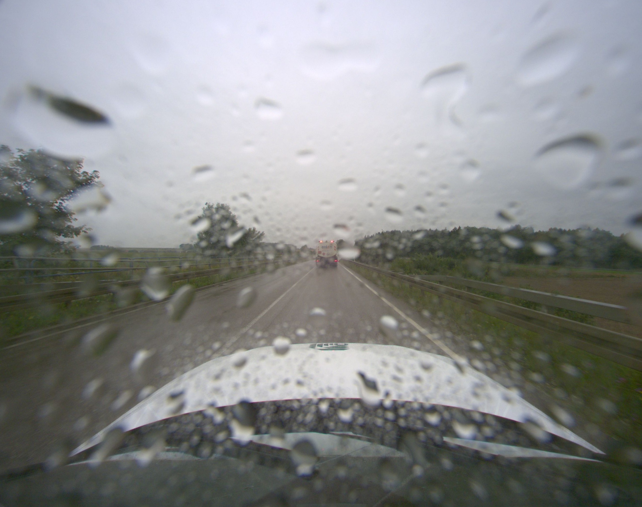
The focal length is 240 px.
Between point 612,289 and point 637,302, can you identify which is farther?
point 612,289

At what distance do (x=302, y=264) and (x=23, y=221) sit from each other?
19.3 meters

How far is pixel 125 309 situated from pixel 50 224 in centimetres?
805

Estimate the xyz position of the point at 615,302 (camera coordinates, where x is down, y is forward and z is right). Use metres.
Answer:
(10.48, 50.95, 61.50)

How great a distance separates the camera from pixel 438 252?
22.2 m

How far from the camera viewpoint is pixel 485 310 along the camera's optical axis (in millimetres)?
4403

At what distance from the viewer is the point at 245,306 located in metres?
7.23

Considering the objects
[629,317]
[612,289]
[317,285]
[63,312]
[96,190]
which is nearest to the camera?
[63,312]

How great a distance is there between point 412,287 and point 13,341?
34.1 ft

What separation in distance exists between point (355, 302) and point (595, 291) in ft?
309

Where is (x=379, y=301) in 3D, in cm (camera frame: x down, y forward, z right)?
(153, 752, 168)

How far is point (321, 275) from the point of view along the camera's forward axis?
26336 mm

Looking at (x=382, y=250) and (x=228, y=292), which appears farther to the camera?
(x=382, y=250)

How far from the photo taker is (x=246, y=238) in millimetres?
37573

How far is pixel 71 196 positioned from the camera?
11517 mm

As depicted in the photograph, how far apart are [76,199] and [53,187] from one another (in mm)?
1014

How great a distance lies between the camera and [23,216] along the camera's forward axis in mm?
10407

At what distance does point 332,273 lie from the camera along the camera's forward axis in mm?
26373

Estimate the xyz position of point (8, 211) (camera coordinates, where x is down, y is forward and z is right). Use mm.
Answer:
(-1652, 9971, -13152)

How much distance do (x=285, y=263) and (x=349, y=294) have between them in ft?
80.3

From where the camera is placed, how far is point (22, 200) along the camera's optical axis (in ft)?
34.0

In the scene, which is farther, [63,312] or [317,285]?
[317,285]

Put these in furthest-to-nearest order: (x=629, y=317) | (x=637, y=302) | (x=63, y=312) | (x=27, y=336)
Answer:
1. (x=637, y=302)
2. (x=629, y=317)
3. (x=63, y=312)
4. (x=27, y=336)
